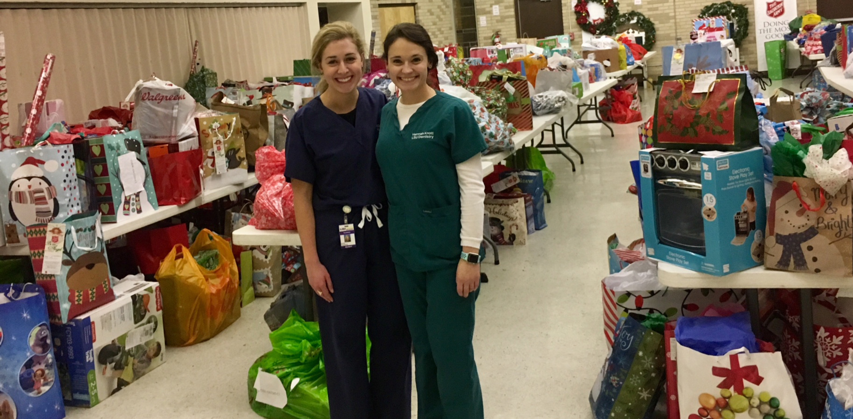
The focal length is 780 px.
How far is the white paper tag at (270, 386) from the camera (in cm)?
288.9
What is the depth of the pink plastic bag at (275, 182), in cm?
296.7
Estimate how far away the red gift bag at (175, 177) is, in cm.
381.1
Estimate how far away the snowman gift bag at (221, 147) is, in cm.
407.4
